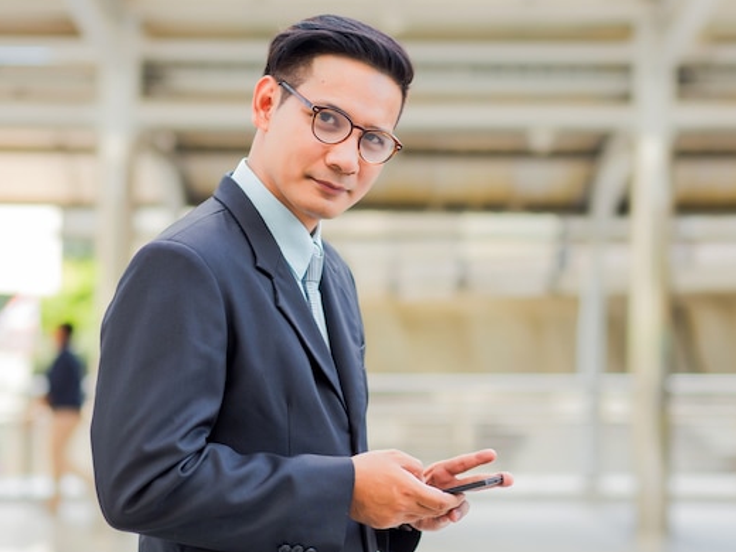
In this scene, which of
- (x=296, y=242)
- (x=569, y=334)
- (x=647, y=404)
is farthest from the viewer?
(x=569, y=334)

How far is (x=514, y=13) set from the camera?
6.49 metres

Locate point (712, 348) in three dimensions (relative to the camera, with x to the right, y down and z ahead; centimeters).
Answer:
(476, 101, 1398)

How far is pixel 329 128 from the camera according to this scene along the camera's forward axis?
1140 millimetres

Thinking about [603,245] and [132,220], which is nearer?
[132,220]

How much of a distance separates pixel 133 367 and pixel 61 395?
648 centimetres

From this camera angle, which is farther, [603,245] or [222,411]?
[603,245]

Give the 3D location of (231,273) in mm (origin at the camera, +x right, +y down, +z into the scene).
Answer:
(-145, -2, 1090)

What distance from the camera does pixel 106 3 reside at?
6427mm

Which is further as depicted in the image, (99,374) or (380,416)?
(380,416)

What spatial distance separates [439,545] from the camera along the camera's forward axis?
609cm

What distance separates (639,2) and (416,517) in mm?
6058

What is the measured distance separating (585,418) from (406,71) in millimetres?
8163

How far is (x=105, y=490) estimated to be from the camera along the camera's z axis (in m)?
1.02

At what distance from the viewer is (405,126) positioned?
6711 millimetres

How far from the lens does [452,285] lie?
11.5 meters

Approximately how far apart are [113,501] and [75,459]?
7.41 meters

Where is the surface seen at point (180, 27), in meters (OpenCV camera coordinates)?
(-1.25, -1.66, 6.85)

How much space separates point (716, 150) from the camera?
26.0 ft

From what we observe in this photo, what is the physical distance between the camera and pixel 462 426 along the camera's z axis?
8979 mm

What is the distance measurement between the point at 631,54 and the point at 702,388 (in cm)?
348

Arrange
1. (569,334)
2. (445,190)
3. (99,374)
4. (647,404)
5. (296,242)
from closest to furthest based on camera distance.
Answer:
1. (99,374)
2. (296,242)
3. (647,404)
4. (445,190)
5. (569,334)

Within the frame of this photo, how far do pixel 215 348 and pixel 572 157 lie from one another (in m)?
7.33
